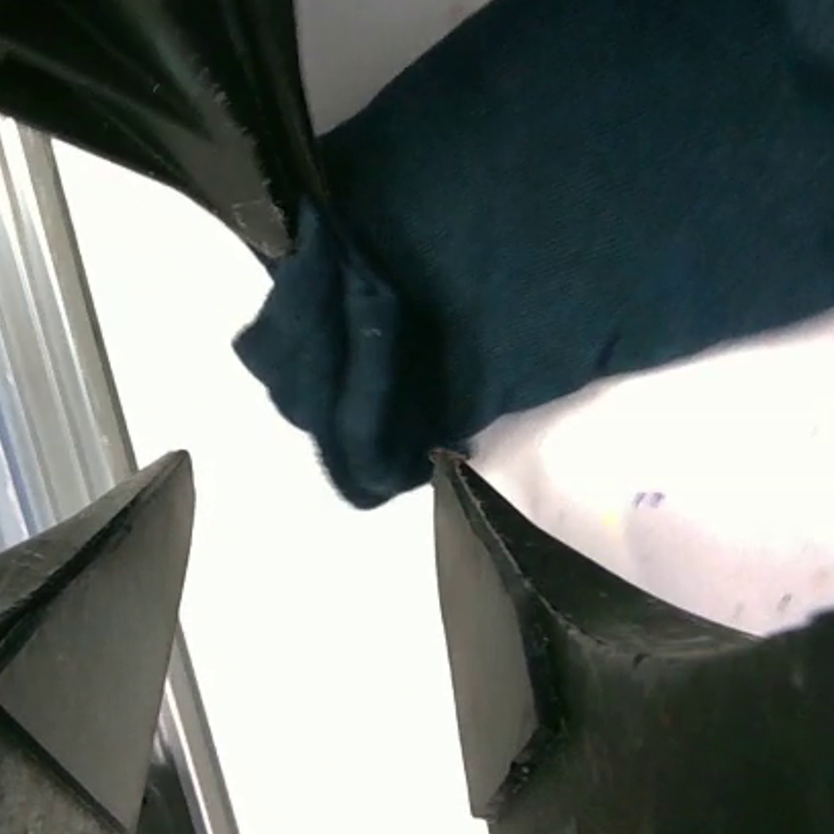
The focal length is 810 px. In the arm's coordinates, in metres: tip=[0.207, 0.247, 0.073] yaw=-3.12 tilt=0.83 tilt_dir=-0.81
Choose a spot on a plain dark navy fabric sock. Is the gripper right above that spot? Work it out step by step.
Plain dark navy fabric sock: at (698, 137)
Spot straight below the gripper: (419, 417)
Gap right in the picture ~ 0.048 m
Gap up in the picture ~ 0.060 m
Picture right, in the arm's axes = (cos(yaw), sin(yaw)) = (cos(-3.12), sin(-3.12)) = (-1.000, -0.022)
Picture up, in the arm's axes = (-sin(yaw), cos(yaw)) = (0.022, -1.000)
Move = gap right * picture right + gap up * picture up = 0.048 * (-1.000, -0.022) + 0.060 * (0.022, -1.000) = (-0.047, -0.061) m
New position = tip + move = (0.207, 0.247) + (-0.047, -0.061) = (0.160, 0.186) m
Distance to move = sqrt((-0.047)**2 + (-0.061)**2) = 0.077 m
Lined up (within 0.02 m)? 0.077 >= 0.02, so no
